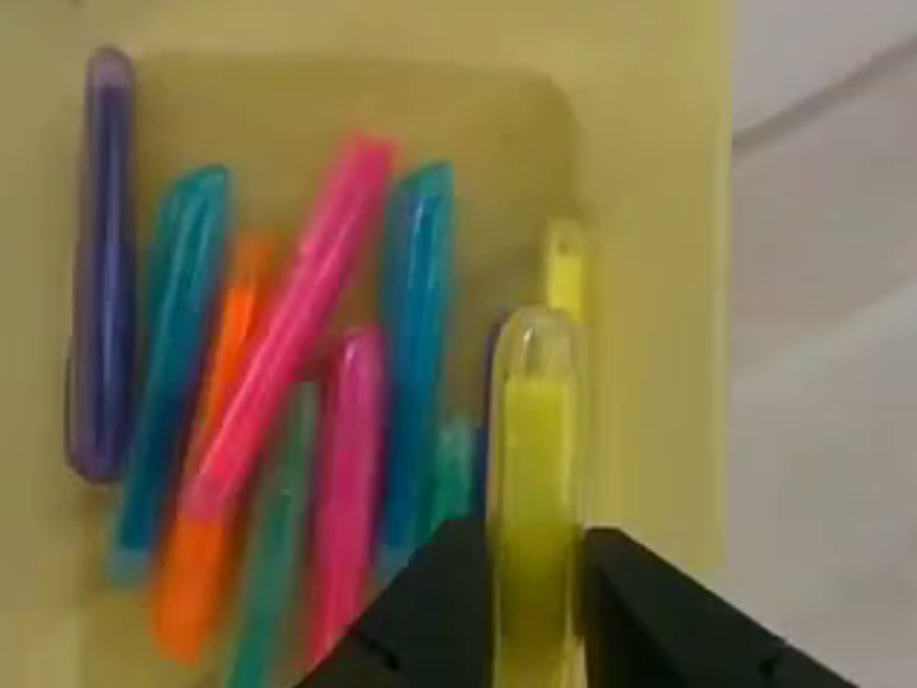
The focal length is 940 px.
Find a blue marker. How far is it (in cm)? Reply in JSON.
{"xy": [186, 261], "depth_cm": 19.5}
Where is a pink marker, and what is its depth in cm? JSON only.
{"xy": [348, 206], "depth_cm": 19.9}
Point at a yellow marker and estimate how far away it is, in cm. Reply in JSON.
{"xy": [533, 461], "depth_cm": 10.7}
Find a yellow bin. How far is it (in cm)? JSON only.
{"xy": [475, 15], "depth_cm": 20.6}
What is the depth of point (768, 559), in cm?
21.7
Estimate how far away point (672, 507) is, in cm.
21.4
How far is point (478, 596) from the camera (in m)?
0.084
